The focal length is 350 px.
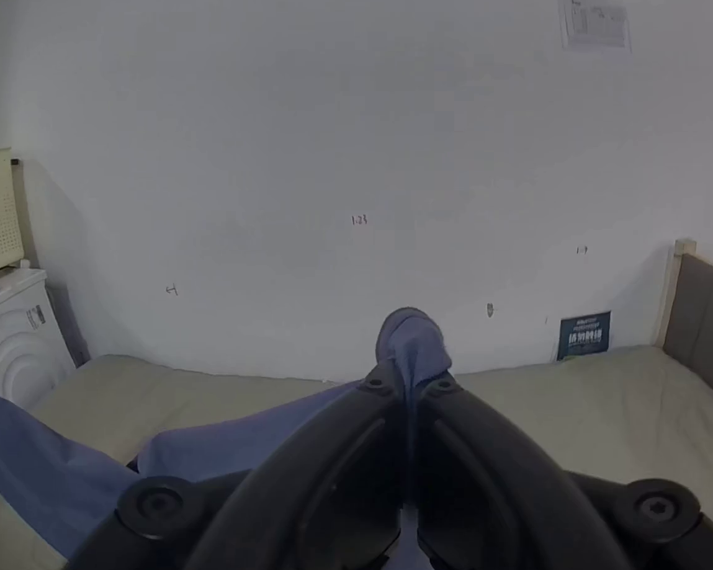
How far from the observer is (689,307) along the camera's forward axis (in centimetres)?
68.7

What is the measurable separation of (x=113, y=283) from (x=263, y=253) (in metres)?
0.654

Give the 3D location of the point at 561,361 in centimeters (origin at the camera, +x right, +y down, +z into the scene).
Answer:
(60.7, 25.9, 94.3)

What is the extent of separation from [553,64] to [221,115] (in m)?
0.892

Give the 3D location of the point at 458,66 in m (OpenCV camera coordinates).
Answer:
(0.237, -0.522, 0.706)

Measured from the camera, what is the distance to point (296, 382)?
106.5cm

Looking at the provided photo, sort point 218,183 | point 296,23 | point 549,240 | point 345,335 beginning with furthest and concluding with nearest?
1. point 345,335
2. point 218,183
3. point 549,240
4. point 296,23

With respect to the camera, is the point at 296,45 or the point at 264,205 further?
the point at 264,205

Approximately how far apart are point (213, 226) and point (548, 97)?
97.7cm

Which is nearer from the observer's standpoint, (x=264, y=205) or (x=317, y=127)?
(x=317, y=127)

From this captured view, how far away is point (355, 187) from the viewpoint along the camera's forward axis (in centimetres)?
86.3

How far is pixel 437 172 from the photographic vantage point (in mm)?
819

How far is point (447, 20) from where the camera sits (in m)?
0.662

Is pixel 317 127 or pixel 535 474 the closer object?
pixel 535 474

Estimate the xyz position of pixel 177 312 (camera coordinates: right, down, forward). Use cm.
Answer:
(-59.2, 11.1, 109.6)

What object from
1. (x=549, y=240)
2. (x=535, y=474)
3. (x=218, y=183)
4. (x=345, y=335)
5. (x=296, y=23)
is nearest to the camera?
(x=535, y=474)

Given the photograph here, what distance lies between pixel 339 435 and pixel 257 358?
3.585 feet

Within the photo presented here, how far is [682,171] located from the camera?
0.696 metres

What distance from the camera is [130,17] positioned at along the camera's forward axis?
74.9 cm

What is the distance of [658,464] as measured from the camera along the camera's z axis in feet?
1.626

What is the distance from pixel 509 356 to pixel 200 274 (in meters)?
0.961

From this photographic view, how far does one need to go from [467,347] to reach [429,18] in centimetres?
90.6

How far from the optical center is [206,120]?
2.781ft
